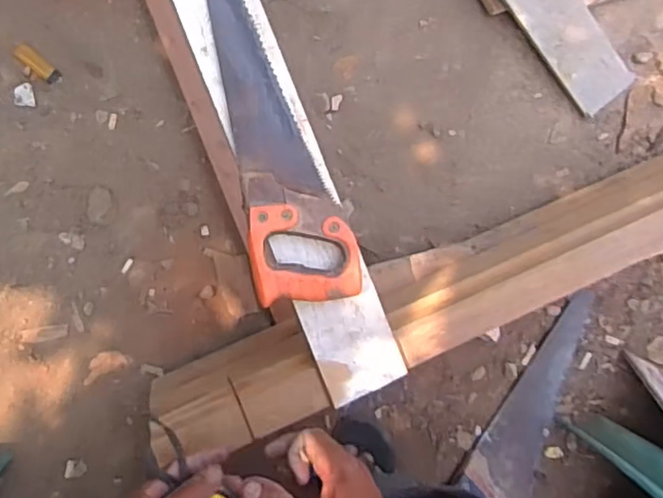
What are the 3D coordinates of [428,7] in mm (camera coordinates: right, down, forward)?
(149, -381, 982)

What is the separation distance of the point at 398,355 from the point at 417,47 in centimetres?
51.8

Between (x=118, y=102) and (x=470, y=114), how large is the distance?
55.2 cm

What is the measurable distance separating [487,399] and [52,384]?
656 mm

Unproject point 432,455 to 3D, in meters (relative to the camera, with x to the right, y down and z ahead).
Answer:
(0.147, 0.308, 1.035)

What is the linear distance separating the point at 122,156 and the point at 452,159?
515mm

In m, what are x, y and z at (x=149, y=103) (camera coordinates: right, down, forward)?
(-0.279, -0.222, 0.919)

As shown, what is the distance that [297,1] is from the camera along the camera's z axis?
955mm

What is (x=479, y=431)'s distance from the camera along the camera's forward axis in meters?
1.04

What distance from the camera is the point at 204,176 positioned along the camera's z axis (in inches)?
37.38

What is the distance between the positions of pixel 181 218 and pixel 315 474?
504mm

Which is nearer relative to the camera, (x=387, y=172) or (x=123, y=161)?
(x=123, y=161)

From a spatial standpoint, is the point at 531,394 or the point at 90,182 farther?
the point at 531,394

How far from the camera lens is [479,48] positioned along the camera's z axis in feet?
3.31

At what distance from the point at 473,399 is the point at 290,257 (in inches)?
19.62

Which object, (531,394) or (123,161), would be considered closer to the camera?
(123,161)

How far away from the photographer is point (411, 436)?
1.03 metres

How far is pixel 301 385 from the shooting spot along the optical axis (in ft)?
2.35

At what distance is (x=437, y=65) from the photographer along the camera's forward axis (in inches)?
39.46

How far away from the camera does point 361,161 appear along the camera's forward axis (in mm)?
1009

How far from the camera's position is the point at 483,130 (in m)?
1.03
